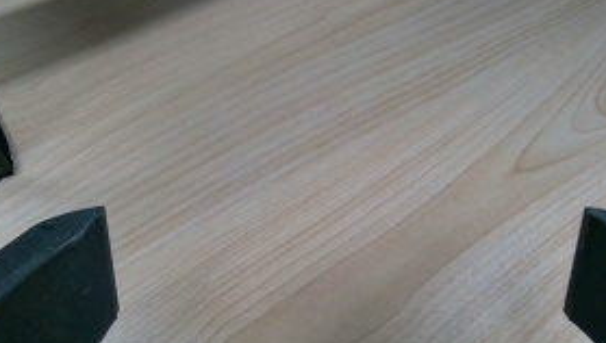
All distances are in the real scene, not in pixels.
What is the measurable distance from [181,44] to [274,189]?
3.94 inches

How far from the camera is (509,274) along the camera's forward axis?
12.4cm

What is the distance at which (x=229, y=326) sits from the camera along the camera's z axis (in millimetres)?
119

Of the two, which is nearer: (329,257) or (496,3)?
(329,257)

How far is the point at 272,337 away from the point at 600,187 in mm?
106

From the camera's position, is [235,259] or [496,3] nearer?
[235,259]

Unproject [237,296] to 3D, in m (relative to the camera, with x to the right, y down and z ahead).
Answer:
(-0.018, 0.034, 0.125)

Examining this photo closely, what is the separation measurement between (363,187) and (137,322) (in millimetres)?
77

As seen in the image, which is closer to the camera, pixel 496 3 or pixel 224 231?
pixel 224 231

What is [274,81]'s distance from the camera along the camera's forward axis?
0.623 ft

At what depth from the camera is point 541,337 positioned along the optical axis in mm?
111

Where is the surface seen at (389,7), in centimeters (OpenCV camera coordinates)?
(4.0, -7.6, 22.5)

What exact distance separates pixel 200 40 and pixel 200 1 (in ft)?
0.13

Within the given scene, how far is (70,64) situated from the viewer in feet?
0.68

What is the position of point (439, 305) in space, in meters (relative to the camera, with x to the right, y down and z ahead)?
(0.035, 0.034, 0.119)

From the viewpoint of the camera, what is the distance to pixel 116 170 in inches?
6.29

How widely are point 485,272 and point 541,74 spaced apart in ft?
0.31

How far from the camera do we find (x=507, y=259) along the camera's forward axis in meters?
0.13

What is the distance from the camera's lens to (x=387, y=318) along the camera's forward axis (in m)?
0.12

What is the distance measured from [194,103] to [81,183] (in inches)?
2.04

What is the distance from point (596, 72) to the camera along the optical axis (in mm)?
180
